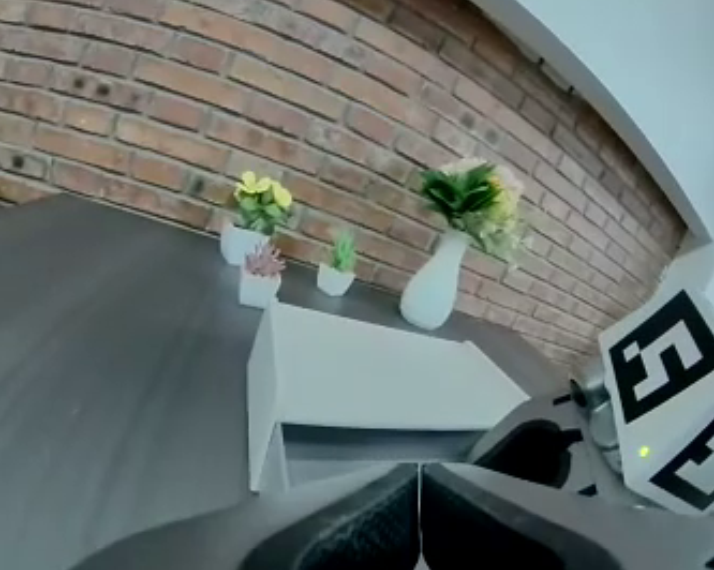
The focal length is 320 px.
> Please report the distance between the lens and the point at (640,358). I need it in cm. Format: JSON
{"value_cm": 11.4}
> Find the distance between the point at (314,251) and the point at (198,236). I need it in cm. Format: JSON
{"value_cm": 23.4}
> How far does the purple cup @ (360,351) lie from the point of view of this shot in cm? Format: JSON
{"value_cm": null}
> Can you tell how far the white vase @ (432,286) is from the camera in cm? Format: JSON
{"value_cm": 59.3}
